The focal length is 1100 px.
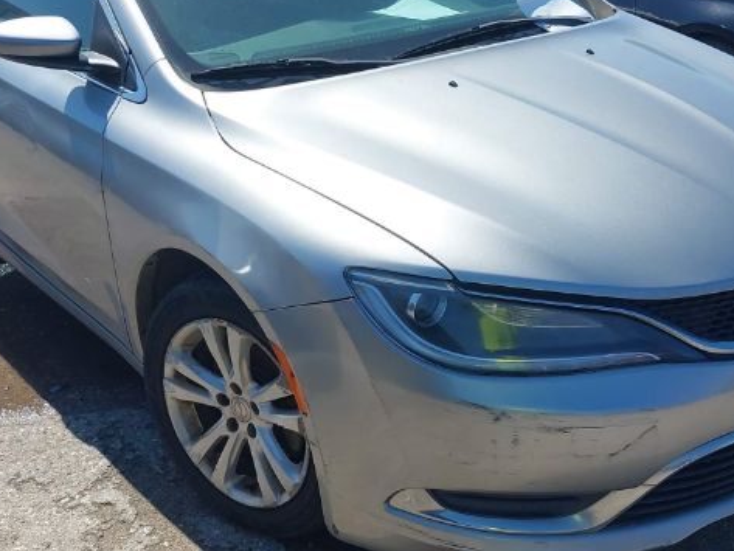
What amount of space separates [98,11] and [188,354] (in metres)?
1.06

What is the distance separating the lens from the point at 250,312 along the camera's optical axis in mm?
2587

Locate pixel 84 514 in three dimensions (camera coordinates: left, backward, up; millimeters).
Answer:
(792, -3161, -670)

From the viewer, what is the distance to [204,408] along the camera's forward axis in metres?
3.03

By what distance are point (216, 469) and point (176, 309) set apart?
45cm

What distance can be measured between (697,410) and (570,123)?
2.85ft

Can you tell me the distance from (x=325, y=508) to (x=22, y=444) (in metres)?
1.37

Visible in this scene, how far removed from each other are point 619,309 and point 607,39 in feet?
4.70

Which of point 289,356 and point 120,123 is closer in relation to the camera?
point 289,356

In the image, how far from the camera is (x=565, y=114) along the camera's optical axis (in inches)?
112

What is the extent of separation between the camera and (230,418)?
9.43 feet

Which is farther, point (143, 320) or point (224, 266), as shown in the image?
point (143, 320)

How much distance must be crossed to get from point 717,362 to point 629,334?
0.65 ft

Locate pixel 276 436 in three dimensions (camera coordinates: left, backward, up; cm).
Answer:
(22, -277, -40)

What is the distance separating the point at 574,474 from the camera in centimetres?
228

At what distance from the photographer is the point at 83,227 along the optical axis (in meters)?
3.26

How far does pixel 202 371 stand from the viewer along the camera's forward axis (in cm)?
292

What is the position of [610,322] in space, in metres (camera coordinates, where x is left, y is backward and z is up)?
(-0.51, -2.28, -0.10)

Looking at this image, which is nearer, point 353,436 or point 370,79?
point 353,436

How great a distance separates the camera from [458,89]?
2960 millimetres

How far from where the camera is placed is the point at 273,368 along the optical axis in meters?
2.72
